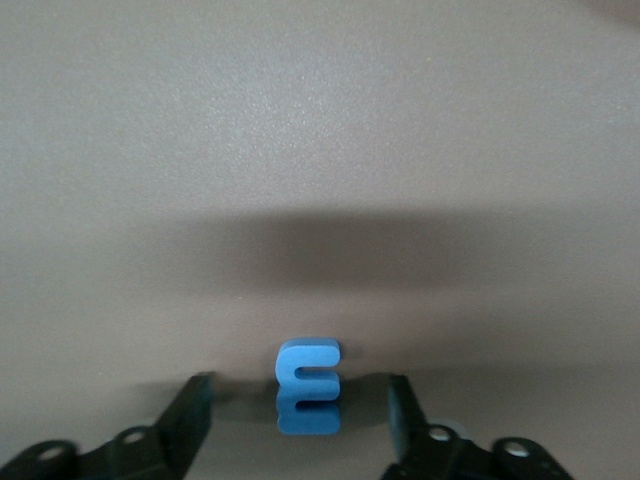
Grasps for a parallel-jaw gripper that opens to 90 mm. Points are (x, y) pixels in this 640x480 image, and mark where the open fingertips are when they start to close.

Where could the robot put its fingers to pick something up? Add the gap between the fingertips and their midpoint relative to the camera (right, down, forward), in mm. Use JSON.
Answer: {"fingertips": [[250, 384], [368, 381]], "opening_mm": 46, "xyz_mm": [-5, 54, 150]}

